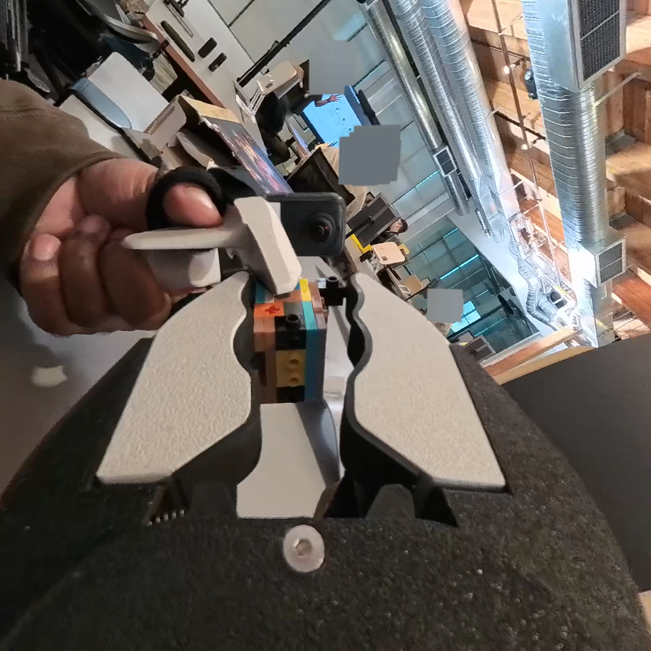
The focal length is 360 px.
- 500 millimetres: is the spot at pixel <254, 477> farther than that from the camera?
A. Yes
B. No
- B
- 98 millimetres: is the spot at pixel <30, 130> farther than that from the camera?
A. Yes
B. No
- A
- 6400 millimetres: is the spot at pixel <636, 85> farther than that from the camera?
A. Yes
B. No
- B
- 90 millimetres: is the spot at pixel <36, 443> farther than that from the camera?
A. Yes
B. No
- A
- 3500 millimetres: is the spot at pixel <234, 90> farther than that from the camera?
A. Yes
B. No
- B
